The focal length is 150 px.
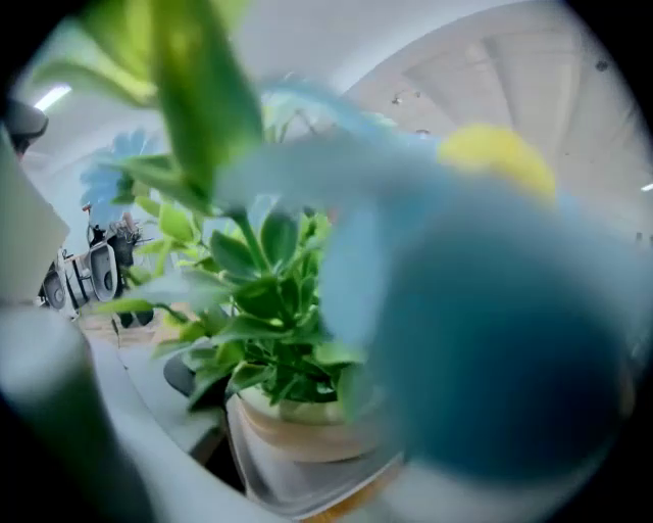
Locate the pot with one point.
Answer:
[296, 424]

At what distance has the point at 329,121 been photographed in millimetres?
1783
